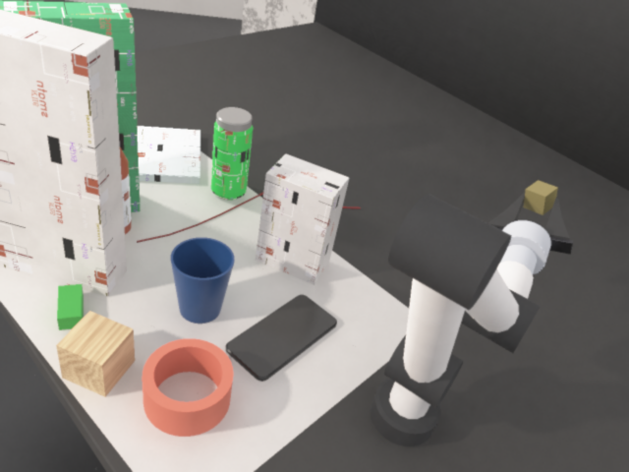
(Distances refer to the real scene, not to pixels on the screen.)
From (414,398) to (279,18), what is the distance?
83.33 inches

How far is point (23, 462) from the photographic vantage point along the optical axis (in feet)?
4.110

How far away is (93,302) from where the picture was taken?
778 mm

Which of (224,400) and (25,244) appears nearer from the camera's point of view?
(224,400)

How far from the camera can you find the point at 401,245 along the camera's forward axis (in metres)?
0.411

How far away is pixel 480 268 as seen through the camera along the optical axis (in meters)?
0.387

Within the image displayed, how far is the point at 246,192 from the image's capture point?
1024 millimetres

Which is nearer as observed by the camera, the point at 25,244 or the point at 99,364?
the point at 99,364

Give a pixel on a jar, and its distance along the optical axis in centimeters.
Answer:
[231,152], 93.2 centimeters

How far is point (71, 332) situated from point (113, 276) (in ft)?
0.452

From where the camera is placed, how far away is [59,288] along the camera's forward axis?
0.756 meters

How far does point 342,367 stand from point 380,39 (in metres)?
1.101

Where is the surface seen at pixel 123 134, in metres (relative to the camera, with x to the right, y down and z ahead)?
(-0.275, -0.146, 0.838)

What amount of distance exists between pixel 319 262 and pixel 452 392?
0.255m

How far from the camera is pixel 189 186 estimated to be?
1010 millimetres

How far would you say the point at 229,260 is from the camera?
2.499ft

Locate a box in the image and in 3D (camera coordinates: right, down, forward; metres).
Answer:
(300, 217), at (-0.020, -0.025, 0.810)

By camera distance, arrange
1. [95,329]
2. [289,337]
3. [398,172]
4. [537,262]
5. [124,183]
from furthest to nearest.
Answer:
[398,172] > [124,183] > [289,337] > [537,262] > [95,329]

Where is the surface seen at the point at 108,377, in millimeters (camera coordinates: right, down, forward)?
(-234, 160, 662)
